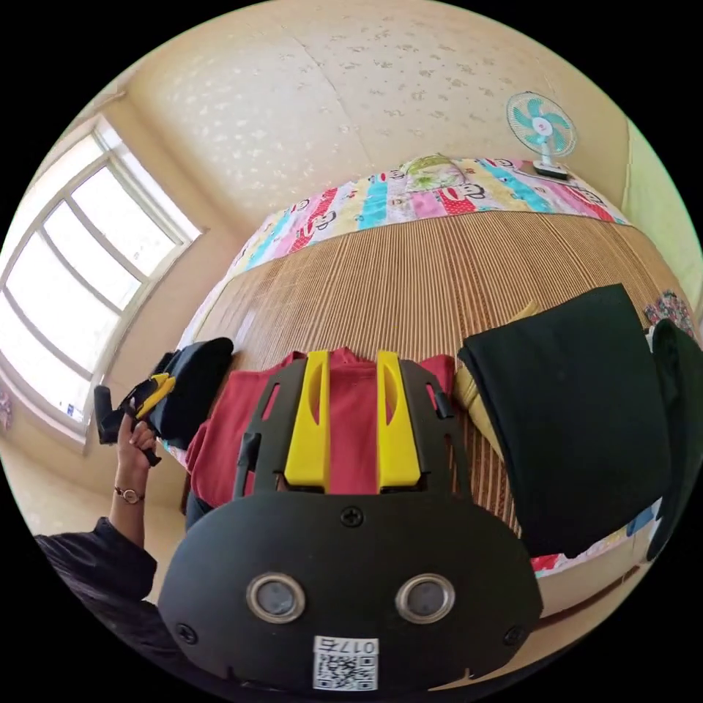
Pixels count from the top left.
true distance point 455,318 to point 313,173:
167.0 centimeters.
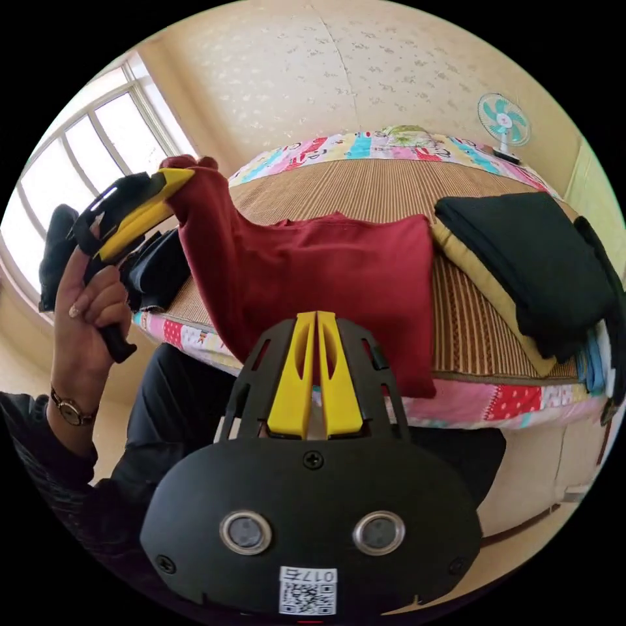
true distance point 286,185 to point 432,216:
63.9 centimeters.
